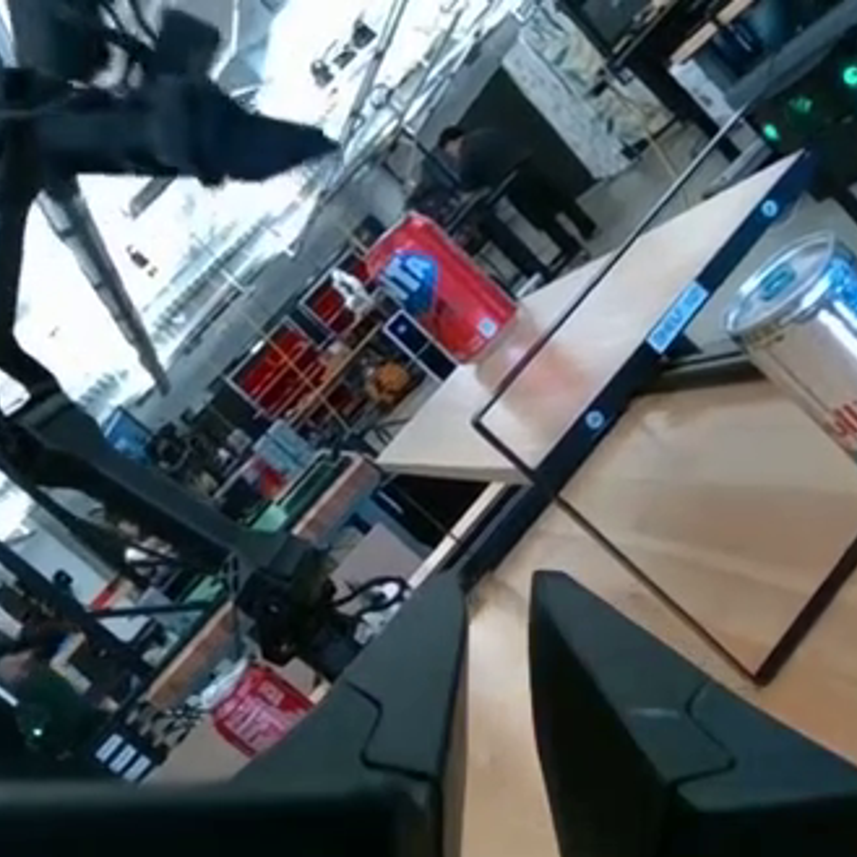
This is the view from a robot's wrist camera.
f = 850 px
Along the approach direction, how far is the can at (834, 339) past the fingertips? 20.8 centimeters
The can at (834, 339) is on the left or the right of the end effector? right
